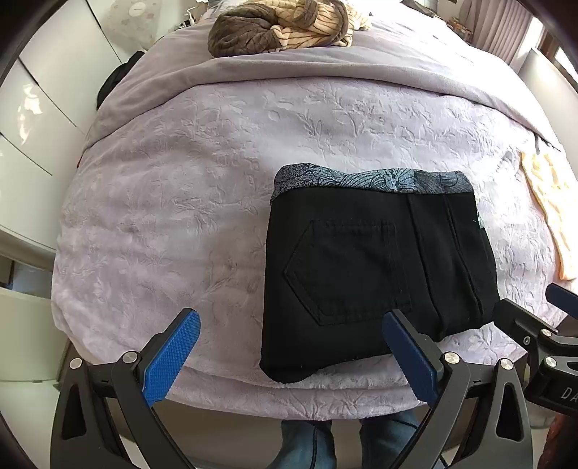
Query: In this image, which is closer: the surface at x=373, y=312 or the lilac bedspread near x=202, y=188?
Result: The surface at x=373, y=312.
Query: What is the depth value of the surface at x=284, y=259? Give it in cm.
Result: 20.3 centimeters.
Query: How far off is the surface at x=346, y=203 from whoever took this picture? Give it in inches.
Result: 8.6 inches.
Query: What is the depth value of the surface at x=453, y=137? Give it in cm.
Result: 31.9 centimeters.
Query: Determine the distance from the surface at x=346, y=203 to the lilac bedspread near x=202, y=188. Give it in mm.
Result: 220 millimeters.
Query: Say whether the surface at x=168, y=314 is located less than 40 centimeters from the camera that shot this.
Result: Yes.
